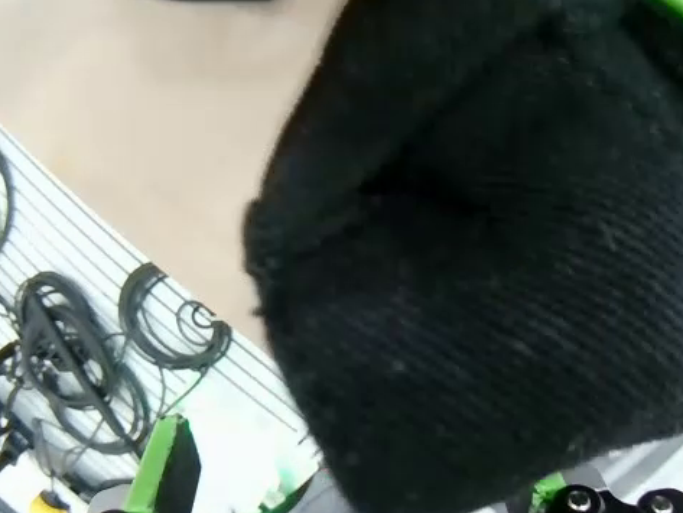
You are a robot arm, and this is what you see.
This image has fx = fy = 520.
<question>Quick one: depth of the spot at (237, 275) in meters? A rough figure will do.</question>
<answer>0.56</answer>
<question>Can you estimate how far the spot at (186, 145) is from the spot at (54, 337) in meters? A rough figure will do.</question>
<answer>0.44</answer>
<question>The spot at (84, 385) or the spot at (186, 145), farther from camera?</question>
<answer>spot at (84, 385)</answer>
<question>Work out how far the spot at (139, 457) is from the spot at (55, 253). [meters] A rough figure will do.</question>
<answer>0.37</answer>
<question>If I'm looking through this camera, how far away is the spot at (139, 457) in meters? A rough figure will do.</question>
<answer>0.81</answer>
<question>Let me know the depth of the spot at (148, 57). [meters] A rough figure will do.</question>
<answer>0.51</answer>
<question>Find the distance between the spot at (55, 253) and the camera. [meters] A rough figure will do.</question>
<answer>0.77</answer>
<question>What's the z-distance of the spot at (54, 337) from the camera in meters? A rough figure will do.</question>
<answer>0.75</answer>
